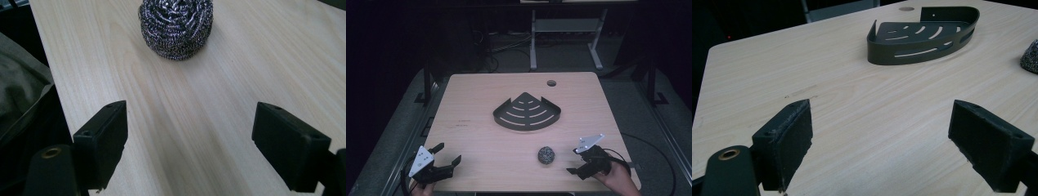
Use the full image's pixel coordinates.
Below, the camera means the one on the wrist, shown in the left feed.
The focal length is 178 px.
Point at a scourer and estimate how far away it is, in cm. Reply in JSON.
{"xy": [175, 26], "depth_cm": 12.6}
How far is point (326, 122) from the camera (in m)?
0.138
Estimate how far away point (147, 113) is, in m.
0.148
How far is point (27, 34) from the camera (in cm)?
27.7
